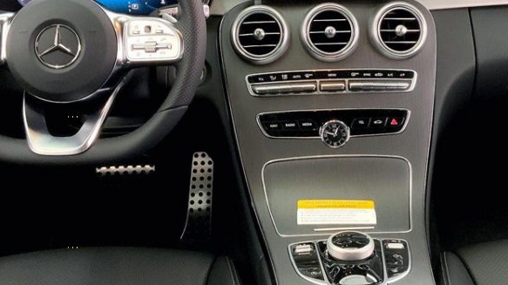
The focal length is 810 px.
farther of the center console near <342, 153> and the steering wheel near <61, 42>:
The center console.
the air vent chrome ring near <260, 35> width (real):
0.09 meters.
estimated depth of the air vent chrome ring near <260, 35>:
1.21 meters.
